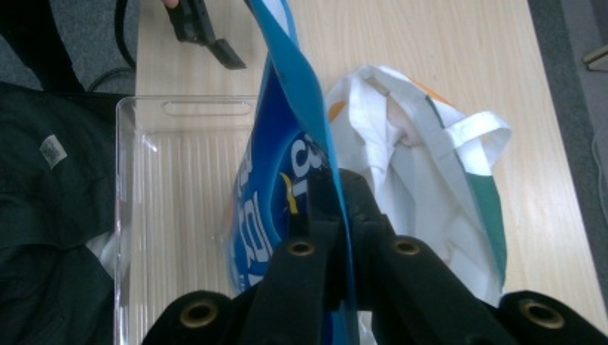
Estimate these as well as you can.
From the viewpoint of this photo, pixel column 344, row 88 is 40 cm away.
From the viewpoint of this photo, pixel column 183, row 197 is 35 cm away.
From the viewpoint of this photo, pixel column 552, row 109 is 49 cm away.
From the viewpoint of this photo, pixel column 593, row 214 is 117 cm away.
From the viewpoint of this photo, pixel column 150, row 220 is 34 cm away.
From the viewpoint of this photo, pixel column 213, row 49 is 33 cm away.
